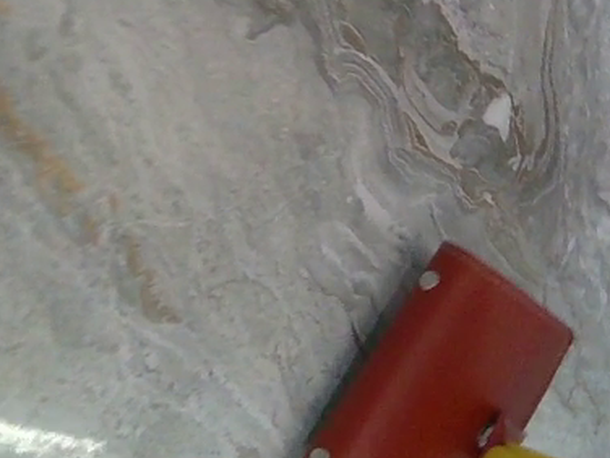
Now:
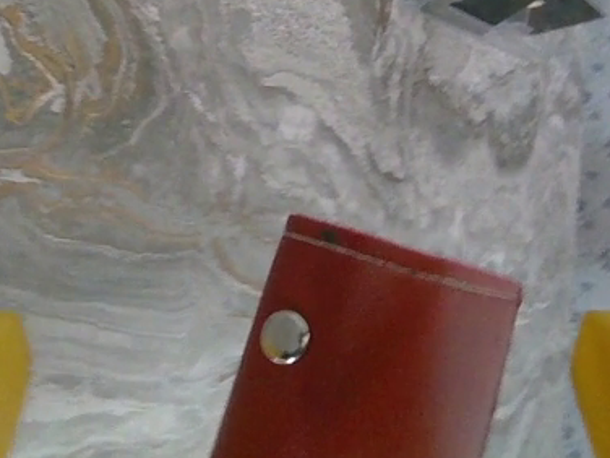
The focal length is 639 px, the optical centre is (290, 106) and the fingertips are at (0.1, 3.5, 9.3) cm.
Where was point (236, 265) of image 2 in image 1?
[549, 308]
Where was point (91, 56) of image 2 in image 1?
[535, 144]
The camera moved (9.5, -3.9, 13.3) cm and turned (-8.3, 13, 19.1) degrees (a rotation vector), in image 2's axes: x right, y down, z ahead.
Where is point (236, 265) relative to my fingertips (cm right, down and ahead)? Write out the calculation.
Same point in image 1: (549, 308)
Lens distortion: small
Corrected for the turn = (549, 308) rotated by (8.3, -13, -19.1) degrees = (421, 138)
Parallax in x = 421 - 236 = 185 px
Pixels from centre = 421 - 290 = 131 px
Depth = (focal length · move right - pixels from centre · move ahead) / parallax = (639 · 9.5 - 131 · 13.3) / 185 = (6070.5 - 1742.3) / 185 = 4328.2 / 185 = 23.4 cm
Right of the camera = (x - centre x) · depth / focal length = (236 - 290) · 23.4 / 639 = -2.0 cm
Down from the camera = (y - centre y) · depth / focal length = (265 - 106) · 23.4 / 639 = 5.8 cm
From the fingertips = (right, down, depth) - fingertips = (-2.0, 5.8, 23.4) - (0.1, 3.5, 9.3) = (-2.1, 2.3, 14.1) cm
Is that point where the fingertips would close? no
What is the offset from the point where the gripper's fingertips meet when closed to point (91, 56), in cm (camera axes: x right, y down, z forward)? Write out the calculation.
Same point in image 1: (535, 144)
Lens distortion: small
Corrected for the turn = (535, 144) rotated by (8.3, -13, -19.1) degrees = (367, -2)
Parallax in x = 367 - 91 = 276 px
Pixels from centre = 367 - 290 = 77 px
Depth = (focal length · move right - pixels from centre · move ahead) / parallax = (639 · 9.5 - 77 · 13.3) / 276 = (6070.5 - 1024.1) / 276 = 5046.4 / 276 = 18.3 cm
Right of the camera = (x - centre x) · depth / focal length = (91 - 290) · 18.3 / 639 = -5.7 cm
Down from the camera = (y - centre y) · depth / focal length = (56 - 106) · 18.3 / 639 = -1.4 cm
From the fingertips = (right, down, depth) - fingertips = (-5.7, -1.4, 18.3) - (0.1, 3.5, 9.3) = (-5.8, -4.9, 9.0) cm
Is that point where the fingertips would close? no
